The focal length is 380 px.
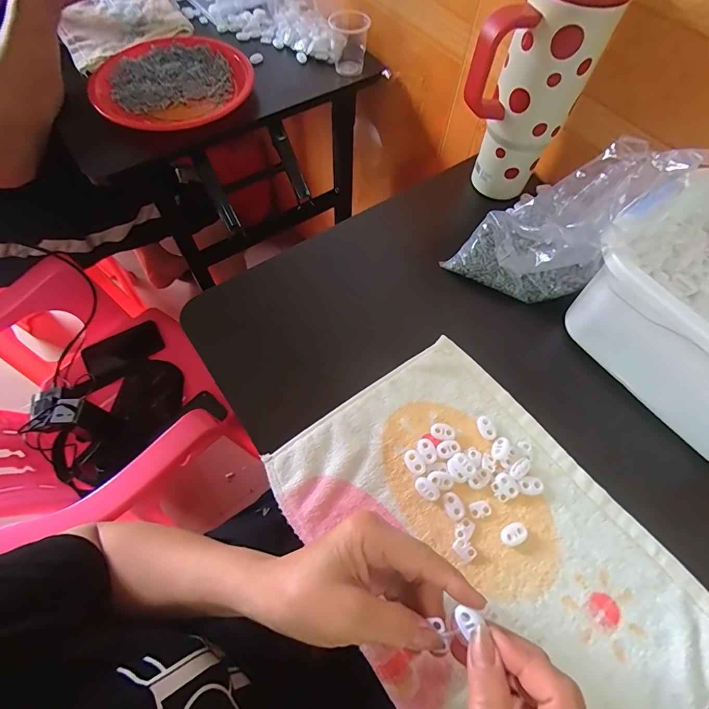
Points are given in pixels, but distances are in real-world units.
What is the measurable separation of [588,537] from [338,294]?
1.223 ft

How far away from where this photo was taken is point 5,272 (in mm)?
733

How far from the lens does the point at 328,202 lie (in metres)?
0.859

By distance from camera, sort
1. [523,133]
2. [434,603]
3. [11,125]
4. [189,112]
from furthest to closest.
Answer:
1. [189,112]
2. [11,125]
3. [523,133]
4. [434,603]

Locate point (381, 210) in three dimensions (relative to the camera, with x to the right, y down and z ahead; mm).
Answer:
(34, -183, 482)

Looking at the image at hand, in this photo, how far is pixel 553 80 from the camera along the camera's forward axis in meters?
0.368

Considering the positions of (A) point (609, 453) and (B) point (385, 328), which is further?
(B) point (385, 328)

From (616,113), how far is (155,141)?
584mm

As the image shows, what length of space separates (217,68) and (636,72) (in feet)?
1.914

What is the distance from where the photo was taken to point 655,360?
34.2 cm

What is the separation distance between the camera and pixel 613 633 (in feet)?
0.949

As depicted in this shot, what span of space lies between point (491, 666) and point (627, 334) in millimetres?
294

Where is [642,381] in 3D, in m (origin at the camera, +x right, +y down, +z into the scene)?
(0.272, 0.025, 0.360)

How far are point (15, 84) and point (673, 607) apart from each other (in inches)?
36.68

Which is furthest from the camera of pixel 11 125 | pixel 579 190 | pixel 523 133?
pixel 11 125

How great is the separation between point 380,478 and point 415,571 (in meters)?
0.108

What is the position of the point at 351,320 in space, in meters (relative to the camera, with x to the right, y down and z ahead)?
(-0.005, -0.049, 0.545)

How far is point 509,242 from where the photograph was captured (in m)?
0.381

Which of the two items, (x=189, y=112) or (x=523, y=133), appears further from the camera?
(x=189, y=112)

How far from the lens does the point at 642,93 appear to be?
0.395 metres

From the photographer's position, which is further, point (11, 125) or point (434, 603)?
point (11, 125)

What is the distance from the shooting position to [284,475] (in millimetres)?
333

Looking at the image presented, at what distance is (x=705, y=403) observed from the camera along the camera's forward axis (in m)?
0.324
